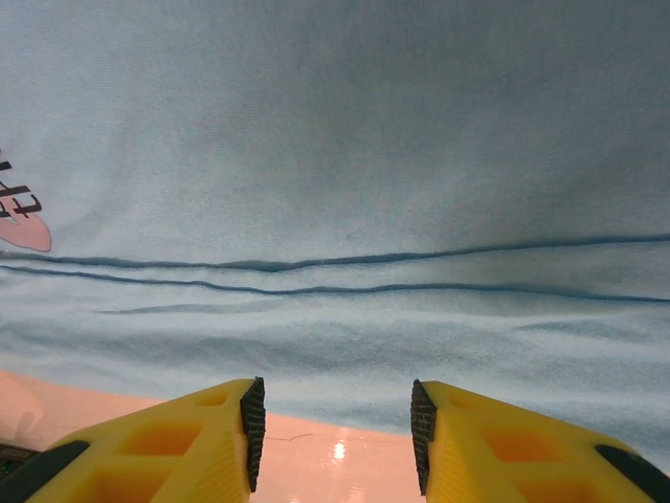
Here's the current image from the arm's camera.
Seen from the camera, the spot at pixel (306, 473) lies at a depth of 213 mm.
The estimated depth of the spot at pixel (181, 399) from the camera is 79 mm.
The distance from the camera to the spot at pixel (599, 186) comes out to 83 mm.
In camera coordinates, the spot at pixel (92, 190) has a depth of 135 mm.
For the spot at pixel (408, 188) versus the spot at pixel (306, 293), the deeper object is the spot at pixel (306, 293).
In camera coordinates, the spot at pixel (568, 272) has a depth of 97 mm.
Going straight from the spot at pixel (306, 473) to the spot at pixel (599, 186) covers 196 mm.
